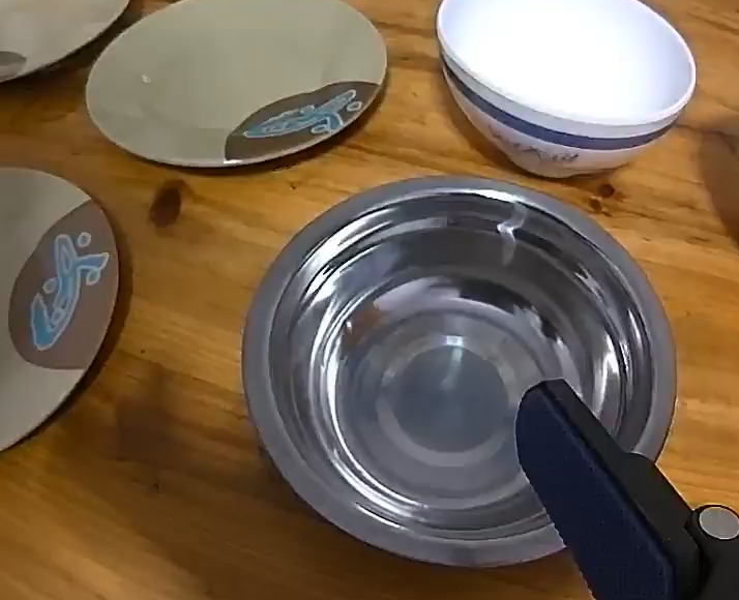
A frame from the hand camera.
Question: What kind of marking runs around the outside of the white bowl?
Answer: A dark blue band

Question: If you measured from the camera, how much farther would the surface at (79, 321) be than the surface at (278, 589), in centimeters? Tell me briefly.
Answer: Roughly 3.8 centimetres farther from the camera.

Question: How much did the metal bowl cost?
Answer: Can't tell from the photo

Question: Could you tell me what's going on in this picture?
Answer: A gripper finger reaches over a shiny metal bowl on a wooden table, with a white bowl and some decorated plates nearby.

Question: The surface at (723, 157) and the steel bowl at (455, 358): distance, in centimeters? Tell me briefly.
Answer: About 18.8 centimetres apart.

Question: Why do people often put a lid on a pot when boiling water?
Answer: A lid traps heat, so the water boils faster.

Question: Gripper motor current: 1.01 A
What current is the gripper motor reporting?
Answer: The gripper motor current is 1.01 A.

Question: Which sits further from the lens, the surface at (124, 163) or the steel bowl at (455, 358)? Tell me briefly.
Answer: The surface at (124, 163) is further away.

